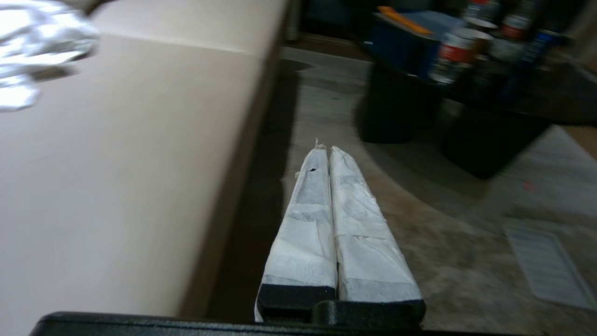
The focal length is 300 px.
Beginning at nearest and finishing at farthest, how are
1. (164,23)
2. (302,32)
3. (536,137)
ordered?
(164,23)
(536,137)
(302,32)

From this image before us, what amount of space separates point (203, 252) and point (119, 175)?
15.6cm

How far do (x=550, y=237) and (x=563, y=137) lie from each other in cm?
91.1

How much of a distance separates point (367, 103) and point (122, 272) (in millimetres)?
1056

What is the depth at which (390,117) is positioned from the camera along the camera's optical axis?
1210mm

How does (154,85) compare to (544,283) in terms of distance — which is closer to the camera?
(154,85)

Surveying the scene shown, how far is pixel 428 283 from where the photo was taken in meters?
0.86

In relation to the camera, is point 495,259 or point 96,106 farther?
point 495,259

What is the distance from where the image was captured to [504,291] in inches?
34.28

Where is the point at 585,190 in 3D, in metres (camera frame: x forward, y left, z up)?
(1.309, -1.256, -0.068)

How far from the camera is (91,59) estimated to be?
61.5 cm

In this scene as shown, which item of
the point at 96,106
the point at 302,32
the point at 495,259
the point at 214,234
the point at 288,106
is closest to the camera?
the point at 214,234

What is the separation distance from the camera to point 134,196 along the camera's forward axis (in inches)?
15.16

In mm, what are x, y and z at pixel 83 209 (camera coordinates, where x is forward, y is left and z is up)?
(357, 255, -42)

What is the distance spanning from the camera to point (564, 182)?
1325 millimetres

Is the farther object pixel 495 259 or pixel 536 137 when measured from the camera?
pixel 536 137

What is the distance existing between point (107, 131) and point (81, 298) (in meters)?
0.27

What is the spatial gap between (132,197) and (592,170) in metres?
1.93

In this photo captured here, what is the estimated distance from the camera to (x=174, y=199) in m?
0.40

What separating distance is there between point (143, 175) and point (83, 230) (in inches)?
3.92

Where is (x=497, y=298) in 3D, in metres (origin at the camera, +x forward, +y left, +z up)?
(0.853, -0.568, -0.353)

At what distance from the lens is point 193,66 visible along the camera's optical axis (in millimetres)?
674

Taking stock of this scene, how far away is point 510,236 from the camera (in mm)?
1032
